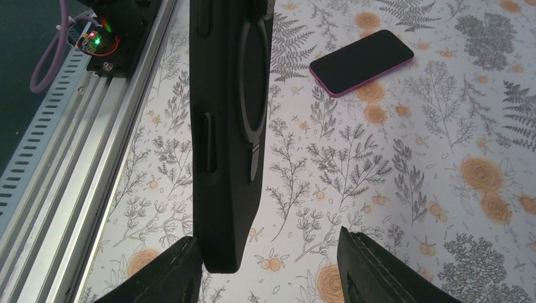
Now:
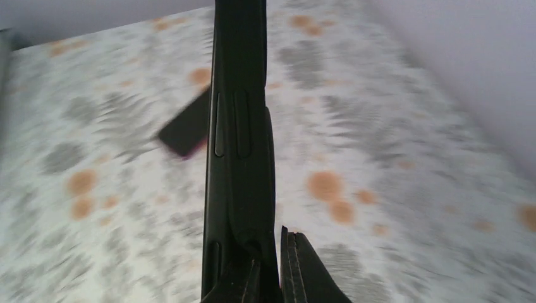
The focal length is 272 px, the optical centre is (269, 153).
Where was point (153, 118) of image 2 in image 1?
[310, 47]
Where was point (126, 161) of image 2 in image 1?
[276, 79]
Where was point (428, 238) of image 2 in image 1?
out of view
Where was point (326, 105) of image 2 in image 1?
[504, 91]
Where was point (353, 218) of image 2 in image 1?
[507, 220]
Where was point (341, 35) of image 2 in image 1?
out of view
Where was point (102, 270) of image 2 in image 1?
hidden
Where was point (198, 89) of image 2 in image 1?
[360, 34]
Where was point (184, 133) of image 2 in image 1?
[340, 71]
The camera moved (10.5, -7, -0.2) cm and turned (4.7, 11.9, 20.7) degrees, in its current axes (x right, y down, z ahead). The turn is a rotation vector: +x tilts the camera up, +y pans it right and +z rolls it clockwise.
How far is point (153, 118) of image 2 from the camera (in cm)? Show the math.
Match in image 1: (310, 47)
Lens distortion: small
Corrected for the turn = (310, 47) rotated by (-4.7, -11.9, -20.7) degrees = (219, 74)
Disparity in x = 219 − 153 = 66 px
Pixels from centre = 219 − 269 = -50 px
Depth = (focal length × move right − pixels from centre × move ahead) ÷ disparity = (272 × 10.5 − (-50) × (-0.2)) ÷ 66 = (2856 − 10) ÷ 66 = 2846 ÷ 66 = 43.1 cm
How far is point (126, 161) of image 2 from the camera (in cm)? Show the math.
Match in image 1: (276, 79)
Lens distortion: small
Corrected for the turn = (276, 79) rotated by (-4.7, -11.9, -20.7) degrees = (197, 113)
Disparity in x = 197 − 126 = 71 px
Pixels from centre = 197 − 269 = -72 px
Depth = (focal length × move right − pixels from centre × move ahead) ÷ disparity = (272 × 10.5 − (-72) × (-0.2)) ÷ 71 = (2856 − 14.4) ÷ 71 = 2841.6 ÷ 71 = 40.0 cm
